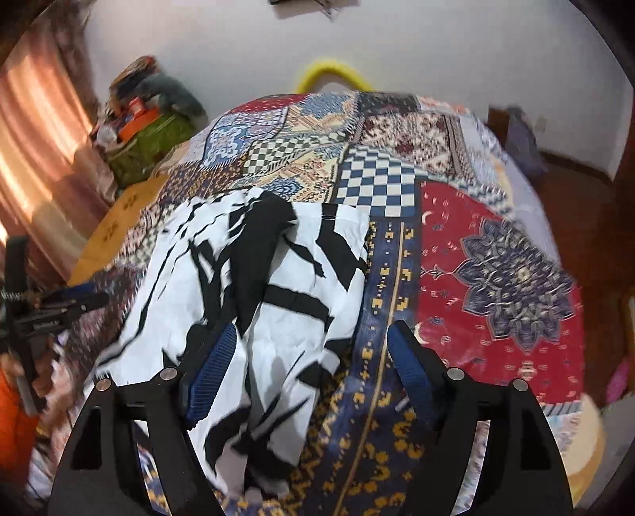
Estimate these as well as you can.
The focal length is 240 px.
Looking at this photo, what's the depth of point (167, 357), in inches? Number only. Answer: 7.1
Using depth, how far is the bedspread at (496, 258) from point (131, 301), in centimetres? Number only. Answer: 43.4
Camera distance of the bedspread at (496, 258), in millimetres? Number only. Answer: 156
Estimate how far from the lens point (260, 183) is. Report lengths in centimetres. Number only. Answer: 39.8
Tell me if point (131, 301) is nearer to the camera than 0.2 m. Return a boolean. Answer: False
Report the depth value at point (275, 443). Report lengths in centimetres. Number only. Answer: 12.8
